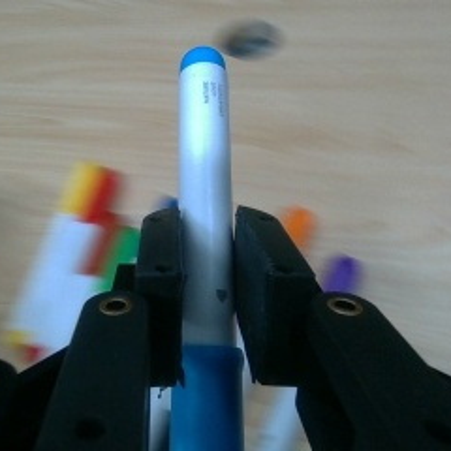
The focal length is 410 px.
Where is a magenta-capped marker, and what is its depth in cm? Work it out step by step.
Location: (342, 275)
Edge pixels: (326, 274), (359, 274)
Size in pixels = 359 - 326 = 33 px
True size ≈ 1.8 cm
Distance = focal length × true size / size in pixels = 410 × 1.8 / 33 = 22.4 cm
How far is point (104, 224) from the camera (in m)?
0.265
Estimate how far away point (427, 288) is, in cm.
21.4
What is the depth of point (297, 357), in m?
0.078
